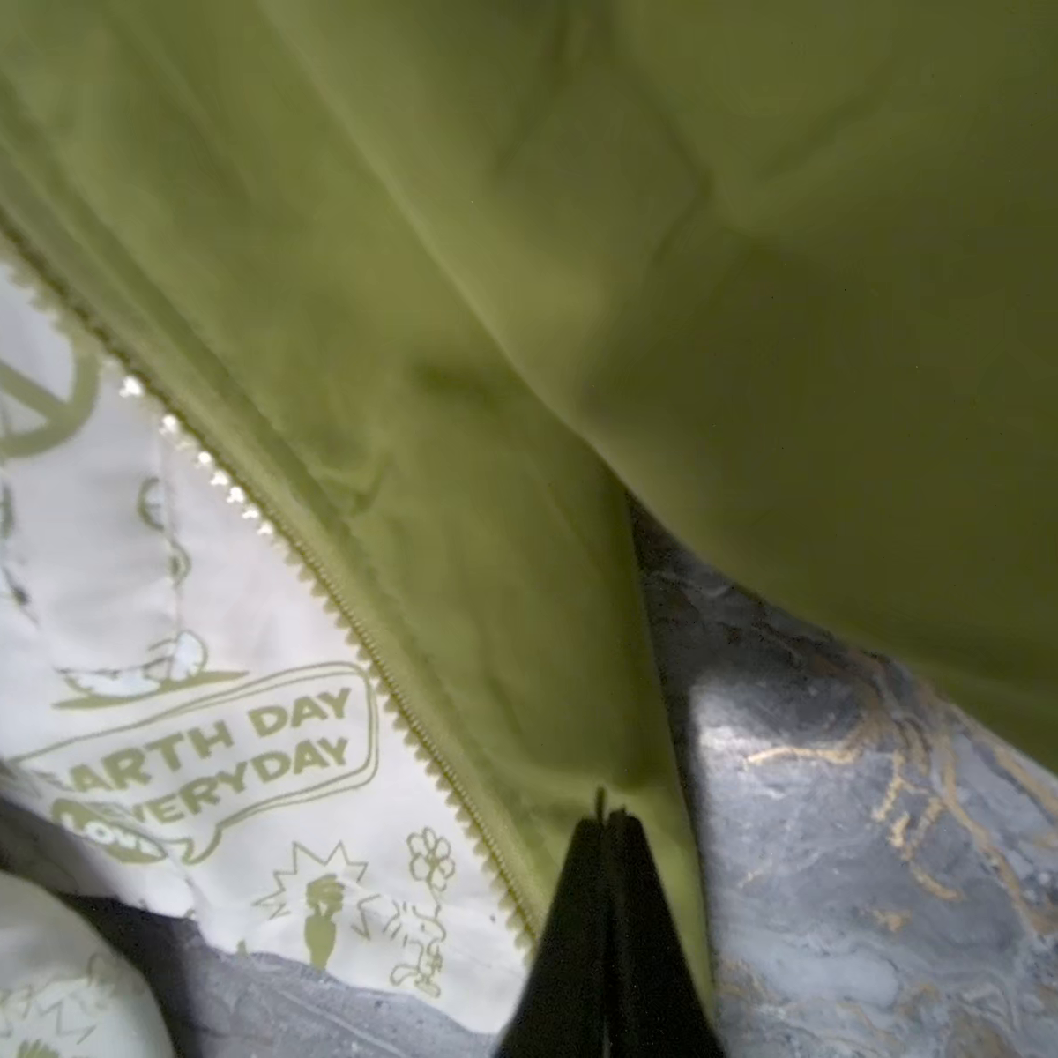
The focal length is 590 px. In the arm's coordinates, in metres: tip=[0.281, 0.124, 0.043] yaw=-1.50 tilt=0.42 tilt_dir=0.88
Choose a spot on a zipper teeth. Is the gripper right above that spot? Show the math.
Zipper teeth: pixel (70, 314)
Going straight down, the gripper lands at: (630, 788)
Offset right in the picture ~ -0.066 m
Offset up in the picture ~ 0.078 m
Picture right, in the arm's axes = (cos(yaw), sin(yaw)) = (cos(-1.50), sin(-1.50)) = (0.071, -0.997)
Picture up, in the arm's axes = (-sin(yaw), cos(yaw)) = (0.997, 0.071)
Move = offset right * picture right + offset up * picture up = -0.066 * (0.071, -0.997) + 0.078 * (0.997, 0.071) = (0.073, 0.071) m
New position = tip + move = (0.281, 0.124) + (0.073, 0.071) = (0.354, 0.195) m
Distance to move = sqrt(0.073**2 + 0.071**2) = 0.102 m
Lined up (within 0.02 m)? 0.102 >= 0.02, so no
